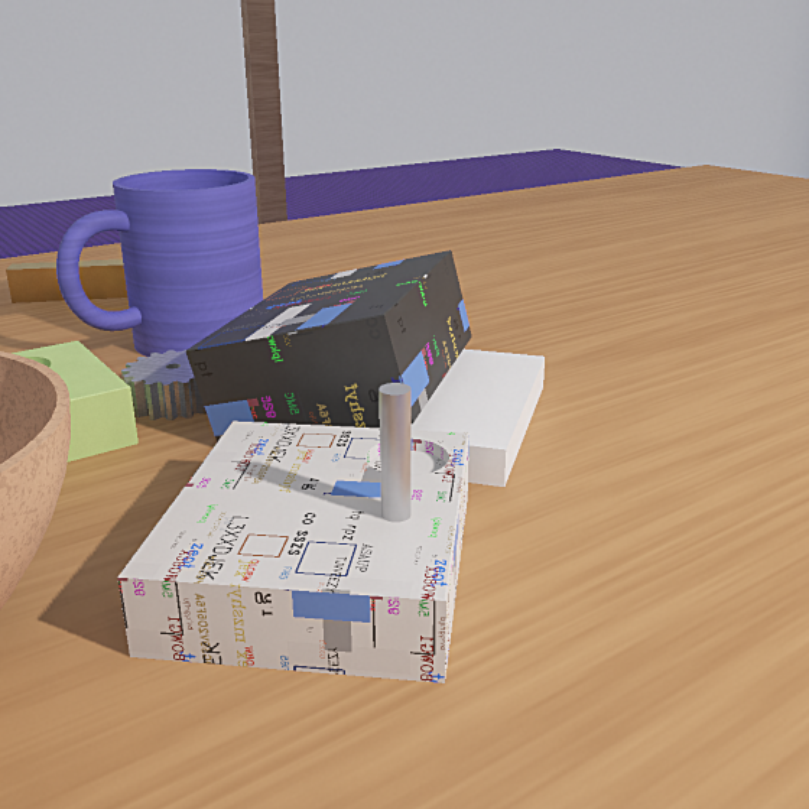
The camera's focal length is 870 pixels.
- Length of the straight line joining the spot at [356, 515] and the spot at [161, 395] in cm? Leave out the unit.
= 15.9
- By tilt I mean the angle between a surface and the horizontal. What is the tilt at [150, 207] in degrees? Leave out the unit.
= 90
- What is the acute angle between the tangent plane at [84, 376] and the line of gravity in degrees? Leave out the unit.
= 90
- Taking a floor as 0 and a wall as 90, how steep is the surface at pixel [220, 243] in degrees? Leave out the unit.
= 90
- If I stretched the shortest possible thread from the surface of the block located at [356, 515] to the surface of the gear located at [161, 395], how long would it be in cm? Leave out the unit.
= 6.9
